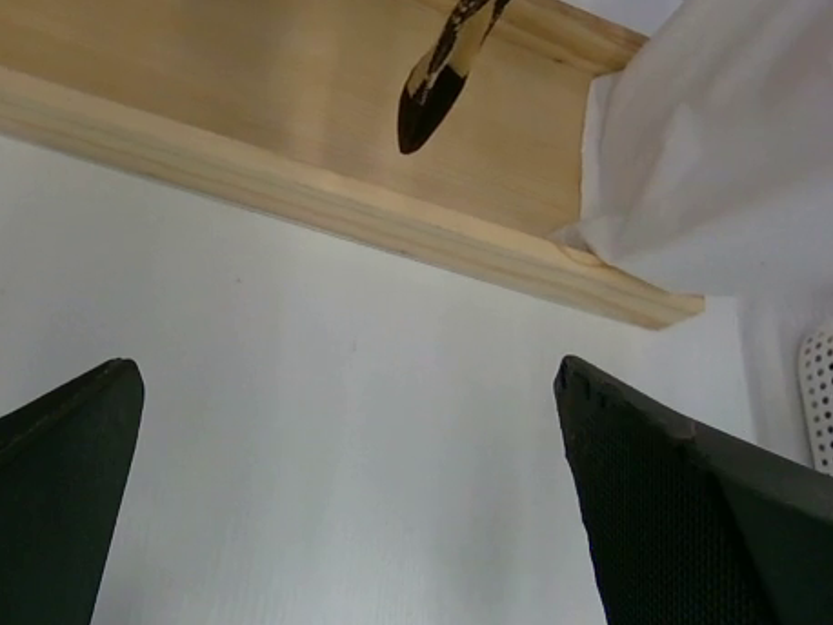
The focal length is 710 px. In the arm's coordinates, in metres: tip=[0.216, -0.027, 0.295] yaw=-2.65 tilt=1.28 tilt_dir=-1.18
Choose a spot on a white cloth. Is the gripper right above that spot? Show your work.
White cloth: at (764, 84)
Where the gripper would land: (183, 503)
Offset right in the image ≈ 0.322 m
Offset up in the image ≈ 0.250 m
Image right, in the arm's axes = (cos(yaw), sin(yaw)) = (cos(-2.65), sin(-2.65)) = (-0.882, -0.472)
Image up, in the arm's axes = (-sin(yaw), cos(yaw)) = (0.472, -0.882)
Move = offset right * image right + offset up * image up = 0.322 * (-0.882, -0.472) + 0.250 * (0.472, -0.882) = (-0.166, -0.372) m
New position = tip + move = (0.216, -0.027) + (-0.166, -0.372) = (0.050, -0.399) m
Distance to move = sqrt((-0.166)^2 + (-0.372)^2) = 0.407 m
Lined up (within 0.02 m)? 0.407 >= 0.02, so no
